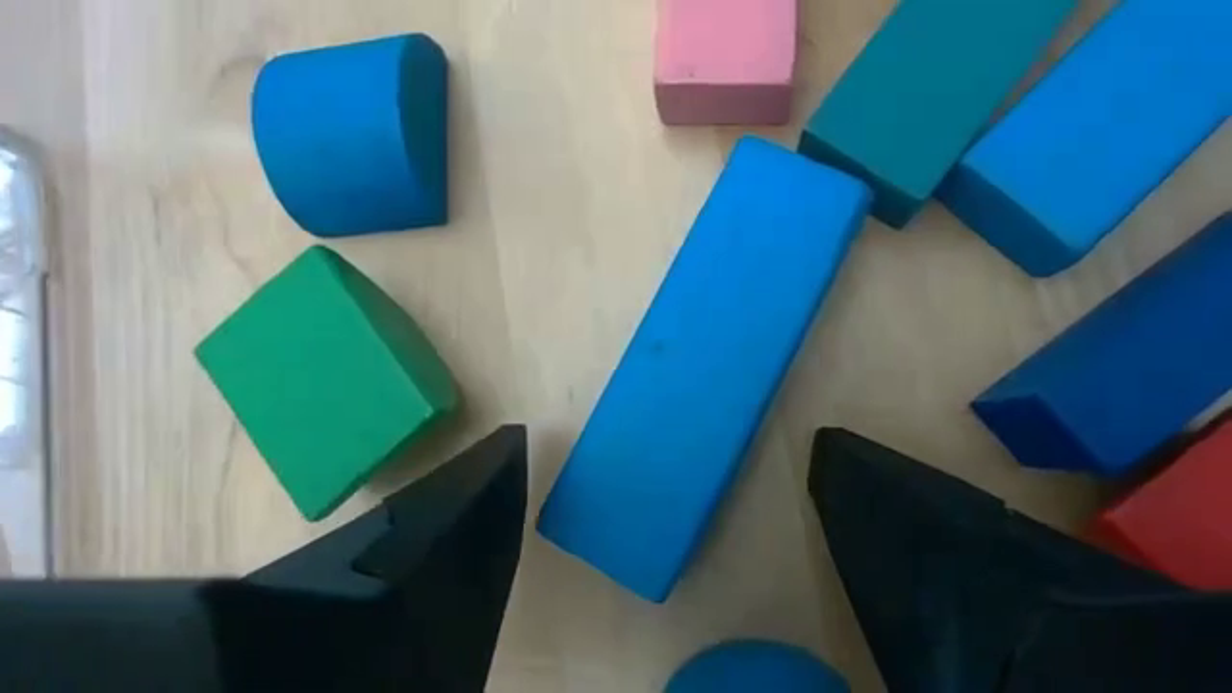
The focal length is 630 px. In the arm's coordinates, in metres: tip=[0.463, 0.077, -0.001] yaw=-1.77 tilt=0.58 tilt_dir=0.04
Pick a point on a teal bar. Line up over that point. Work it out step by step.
Teal bar: pixel (924, 87)
Spot straight below the gripper: (678, 461)
Offset right in the image ≈ 0.042 m
Offset up in the image ≈ 0.059 m
Image right, in the arm's axes = (cos(yaw), sin(yaw)) = (cos(-1.77), sin(-1.77)) = (-0.198, -0.980)
Image up, in the arm's axes = (-sin(yaw), cos(yaw)) = (0.980, -0.198)
Move = offset right * image right + offset up * image up = 0.042 * (-0.198, -0.980) + 0.059 * (0.980, -0.198) = (0.050, -0.053) m
Target = tip + move = (0.463, 0.077) + (0.050, -0.053) = (0.513, 0.024) m
Distance to move = sqrt(0.050^2 + (-0.053)^2) = 0.073 m
Lined up before moving (within 0.02 m)? 0.073 >= 0.02, so no
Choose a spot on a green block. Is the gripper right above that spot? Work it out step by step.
Green block: pixel (324, 376)
Spot straight below the gripper: (678, 461)
Offset right in the image ≈ -0.056 m
Offset up in the image ≈ 0.013 m
Image right, in the arm's axes = (cos(yaw), sin(yaw)) = (cos(-1.77), sin(-1.77)) = (-0.198, -0.980)
Image up, in the arm's axes = (-sin(yaw), cos(yaw)) = (0.980, -0.198)
Move = offset right * image right + offset up * image up = -0.056 * (-0.198, -0.980) + 0.013 * (0.980, -0.198) = (0.024, 0.052) m
Target = tip + move = (0.463, 0.077) + (0.024, 0.052) = (0.487, 0.129) m
Distance to move = sqrt(0.024^2 + 0.052^2) = 0.057 m
Lined up (within 0.02 m)? 0.057 >= 0.02, so no
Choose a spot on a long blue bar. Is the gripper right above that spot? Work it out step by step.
Long blue bar: pixel (703, 357)
Spot straight below the gripper: (678, 461)
Offset right in the image ≈ 0.005 m
Offset up in the image ≈ 0.015 m
Image right, in the arm's axes = (cos(yaw), sin(yaw)) = (cos(-1.77), sin(-1.77)) = (-0.198, -0.980)
Image up, in the arm's axes = (-sin(yaw), cos(yaw)) = (0.980, -0.198)
Move = offset right * image right + offset up * image up = 0.005 * (-0.198, -0.980) + 0.015 * (0.980, -0.198) = (0.014, -0.008) m
Target = tip + move = (0.463, 0.077) + (0.014, -0.008) = (0.477, 0.069) m
Distance to move = sqrt(0.014^2 + (-0.008)^2) = 0.016 m
Lined up (within 0.02 m)? 0.016 < 0.02, so yes
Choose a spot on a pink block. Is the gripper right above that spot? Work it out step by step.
Pink block: pixel (726, 54)
Spot straight below the gripper: (678, 461)
Offset right in the image ≈ 0.011 m
Offset up in the image ≈ 0.067 m
Image right, in the arm's axes = (cos(yaw), sin(yaw)) = (cos(-1.77), sin(-1.77)) = (-0.198, -0.980)
Image up, in the arm's axes = (-sin(yaw), cos(yaw)) = (0.980, -0.198)
Move = offset right * image right + offset up * image up = 0.011 * (-0.198, -0.980) + 0.067 * (0.980, -0.198) = (0.063, -0.024) m
Target = tip + move = (0.463, 0.077) + (0.063, -0.024) = (0.526, 0.053) m
Distance to move = sqrt(0.063^2 + (-0.024)^2) = 0.067 m
Lined up (within 0.02 m)? 0.067 >= 0.02, so no
